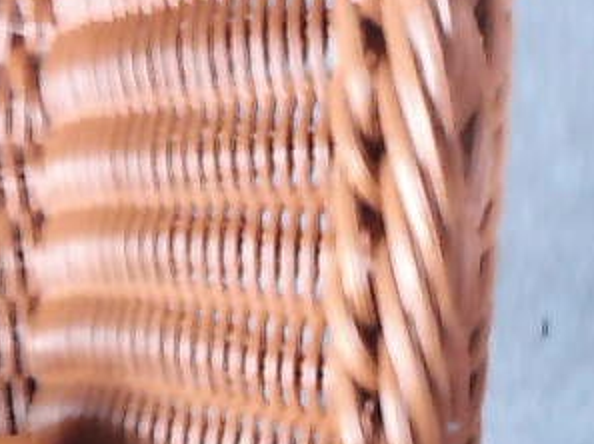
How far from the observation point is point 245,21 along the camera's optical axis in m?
0.187

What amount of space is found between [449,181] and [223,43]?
0.330ft

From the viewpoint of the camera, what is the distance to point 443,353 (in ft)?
0.323

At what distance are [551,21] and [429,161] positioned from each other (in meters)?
0.271

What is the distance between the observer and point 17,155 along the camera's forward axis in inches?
8.89

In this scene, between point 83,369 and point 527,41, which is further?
point 527,41

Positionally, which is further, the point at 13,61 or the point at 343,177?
the point at 13,61

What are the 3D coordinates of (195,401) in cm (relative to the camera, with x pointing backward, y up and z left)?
(-17.8, -3.5, 2.0)

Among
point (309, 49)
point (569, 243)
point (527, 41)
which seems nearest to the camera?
point (309, 49)

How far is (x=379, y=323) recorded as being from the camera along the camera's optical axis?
9.9cm

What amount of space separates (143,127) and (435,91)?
0.114 m

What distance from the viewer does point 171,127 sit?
197mm

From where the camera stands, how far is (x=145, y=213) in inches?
7.77

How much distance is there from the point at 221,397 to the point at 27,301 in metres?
0.069

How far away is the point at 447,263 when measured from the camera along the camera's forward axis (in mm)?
99

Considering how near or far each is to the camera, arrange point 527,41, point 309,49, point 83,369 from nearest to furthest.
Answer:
point 309,49, point 83,369, point 527,41

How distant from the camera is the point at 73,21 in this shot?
22.4 centimetres

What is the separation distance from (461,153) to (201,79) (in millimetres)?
100

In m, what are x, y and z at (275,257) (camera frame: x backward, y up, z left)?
(-0.171, -0.007, 0.004)

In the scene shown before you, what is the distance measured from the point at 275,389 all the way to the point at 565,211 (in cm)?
18.9

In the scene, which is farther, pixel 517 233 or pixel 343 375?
pixel 517 233

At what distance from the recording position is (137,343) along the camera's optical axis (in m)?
0.192

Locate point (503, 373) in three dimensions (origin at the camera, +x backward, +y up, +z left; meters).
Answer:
(-0.316, -0.054, -0.074)
